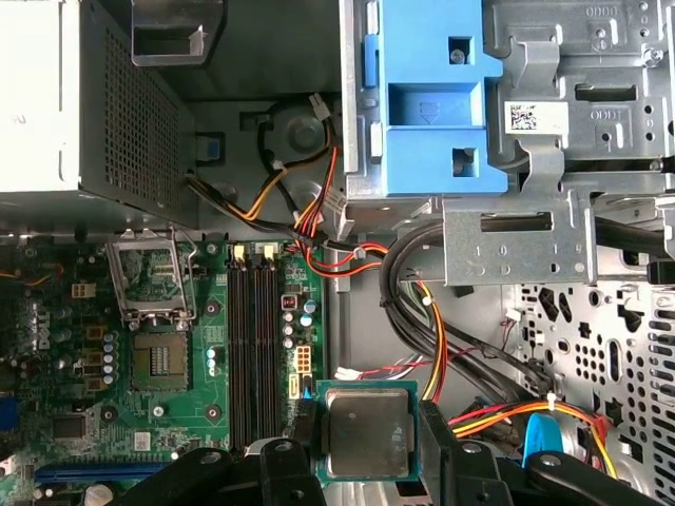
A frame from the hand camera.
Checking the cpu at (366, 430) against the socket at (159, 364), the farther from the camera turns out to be the socket.
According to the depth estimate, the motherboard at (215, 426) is 29.8 centimetres from the camera.
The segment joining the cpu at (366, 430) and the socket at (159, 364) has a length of 20.1 centimetres.
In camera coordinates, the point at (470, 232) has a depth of 16.1 centimetres.
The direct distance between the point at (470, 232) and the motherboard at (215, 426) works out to 23.5 centimetres.
